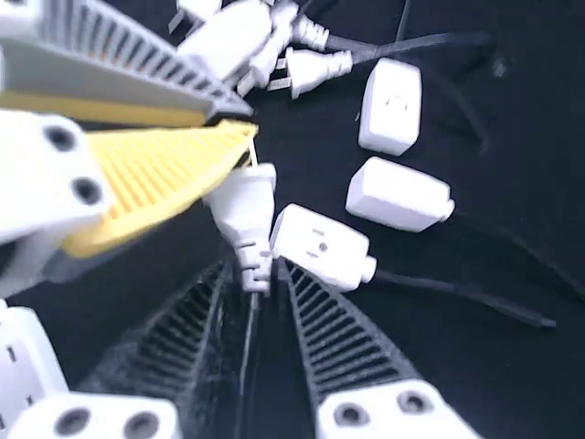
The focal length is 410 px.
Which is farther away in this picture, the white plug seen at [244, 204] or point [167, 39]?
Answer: Point [167, 39]
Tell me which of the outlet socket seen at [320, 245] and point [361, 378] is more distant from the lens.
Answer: The outlet socket seen at [320, 245]
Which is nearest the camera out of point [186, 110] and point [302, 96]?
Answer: Point [186, 110]
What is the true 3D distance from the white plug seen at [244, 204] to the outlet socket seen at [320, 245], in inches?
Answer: 3.4 inches
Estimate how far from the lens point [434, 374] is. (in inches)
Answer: 8.6 inches
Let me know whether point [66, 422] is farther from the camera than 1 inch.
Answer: Yes
